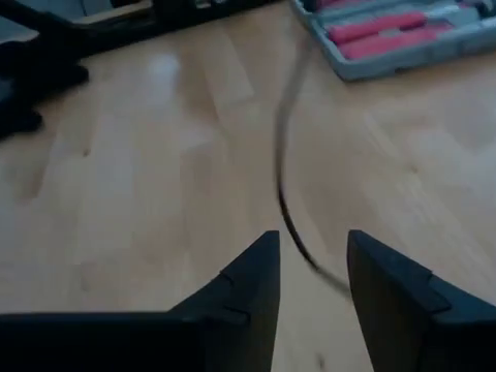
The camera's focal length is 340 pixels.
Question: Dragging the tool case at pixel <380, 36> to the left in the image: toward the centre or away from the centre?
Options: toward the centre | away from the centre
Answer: toward the centre

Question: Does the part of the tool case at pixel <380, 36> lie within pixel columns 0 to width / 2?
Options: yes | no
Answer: no

